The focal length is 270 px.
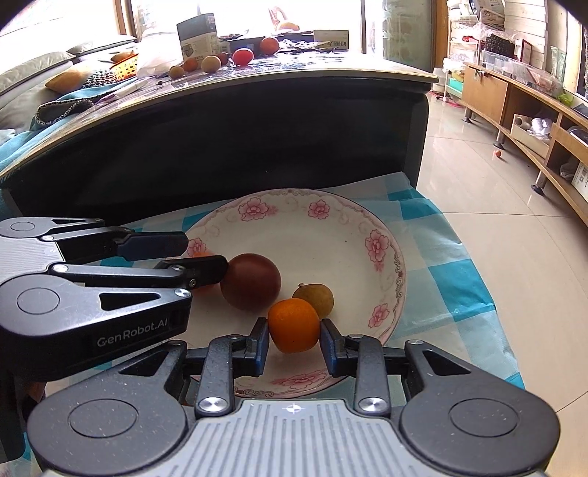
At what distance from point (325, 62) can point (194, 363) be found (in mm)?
299

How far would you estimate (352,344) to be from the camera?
10.0 cm

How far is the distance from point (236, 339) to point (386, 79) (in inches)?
9.11

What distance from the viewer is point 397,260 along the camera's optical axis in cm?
18.0

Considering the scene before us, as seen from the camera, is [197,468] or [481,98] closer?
[197,468]

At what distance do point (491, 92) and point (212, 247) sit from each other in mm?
1532

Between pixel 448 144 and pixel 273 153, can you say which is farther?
pixel 448 144

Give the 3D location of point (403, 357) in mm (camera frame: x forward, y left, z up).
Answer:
(87, -38, -35)

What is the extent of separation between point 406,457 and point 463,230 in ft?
2.506

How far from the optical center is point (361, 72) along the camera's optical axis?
18.5cm

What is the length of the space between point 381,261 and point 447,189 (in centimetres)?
78.4

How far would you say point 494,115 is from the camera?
96.9cm

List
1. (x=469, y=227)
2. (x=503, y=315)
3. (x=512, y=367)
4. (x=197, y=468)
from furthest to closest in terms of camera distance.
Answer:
(x=469, y=227), (x=503, y=315), (x=512, y=367), (x=197, y=468)

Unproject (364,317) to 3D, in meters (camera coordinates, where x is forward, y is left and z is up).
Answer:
(0.177, -0.046, -0.039)

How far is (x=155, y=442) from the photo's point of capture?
0.039m

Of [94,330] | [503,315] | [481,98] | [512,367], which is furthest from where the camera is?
[481,98]

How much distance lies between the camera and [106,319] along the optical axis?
71mm

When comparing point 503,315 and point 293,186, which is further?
point 503,315

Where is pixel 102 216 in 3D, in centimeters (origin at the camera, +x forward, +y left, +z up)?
(29.5, 25.9, 5.7)

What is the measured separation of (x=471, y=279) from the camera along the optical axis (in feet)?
0.656

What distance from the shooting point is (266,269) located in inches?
6.69

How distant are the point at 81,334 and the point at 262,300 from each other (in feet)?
0.384

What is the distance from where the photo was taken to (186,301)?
106 millimetres
